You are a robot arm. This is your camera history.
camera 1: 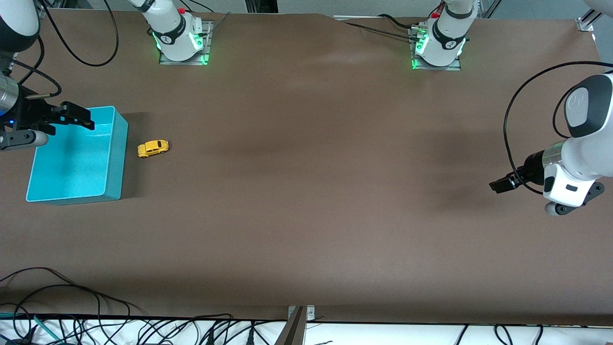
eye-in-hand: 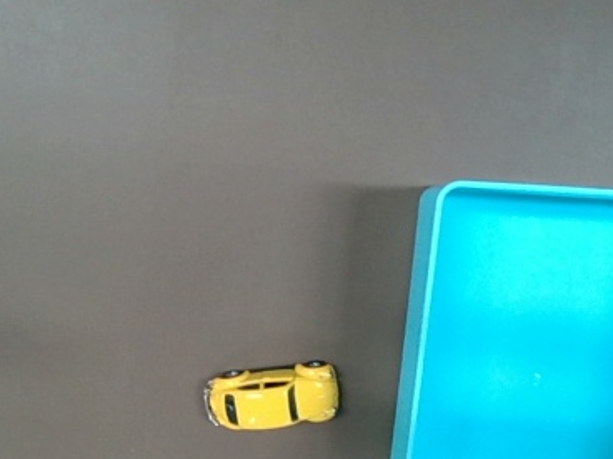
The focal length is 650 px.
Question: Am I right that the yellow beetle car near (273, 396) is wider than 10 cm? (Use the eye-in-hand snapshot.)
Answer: Nope.

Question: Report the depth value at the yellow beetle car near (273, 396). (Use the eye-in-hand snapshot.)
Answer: 50.2 cm.

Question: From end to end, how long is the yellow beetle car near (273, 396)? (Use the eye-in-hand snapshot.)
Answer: 10.7 cm.

